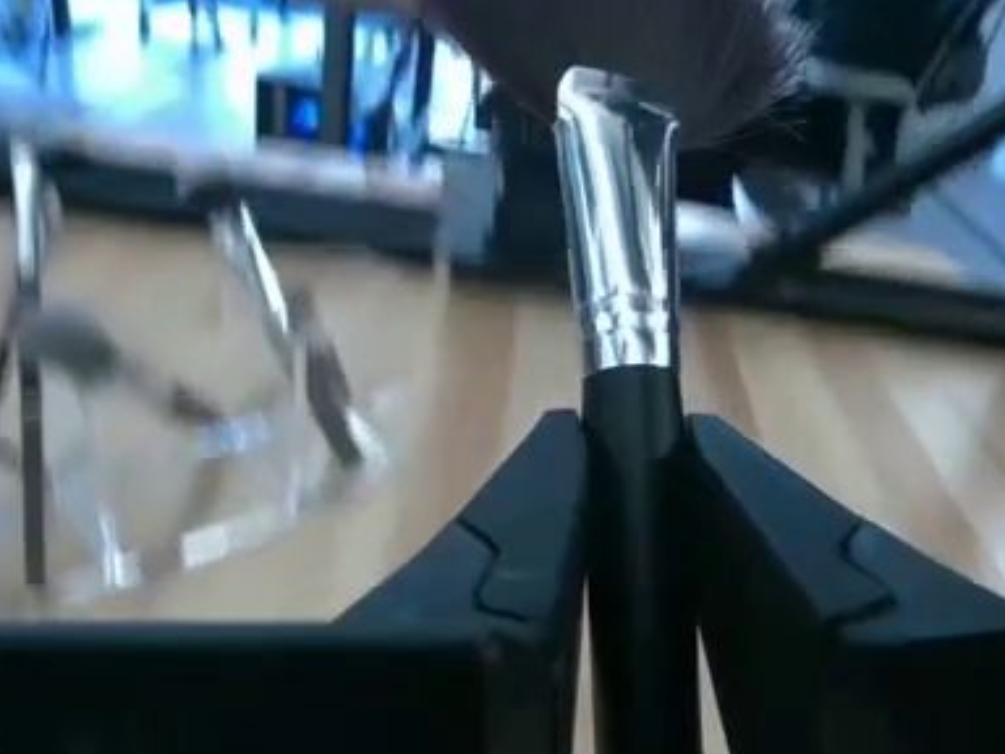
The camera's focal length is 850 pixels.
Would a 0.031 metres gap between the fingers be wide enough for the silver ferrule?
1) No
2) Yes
2
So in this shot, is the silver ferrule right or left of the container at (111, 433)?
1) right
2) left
1
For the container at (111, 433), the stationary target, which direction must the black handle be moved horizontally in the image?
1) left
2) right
1
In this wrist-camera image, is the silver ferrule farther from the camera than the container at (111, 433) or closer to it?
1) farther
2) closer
2
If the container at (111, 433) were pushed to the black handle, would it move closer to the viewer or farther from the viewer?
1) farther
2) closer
2
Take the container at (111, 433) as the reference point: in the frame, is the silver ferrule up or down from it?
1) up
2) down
1
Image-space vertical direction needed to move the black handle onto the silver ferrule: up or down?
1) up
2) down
1
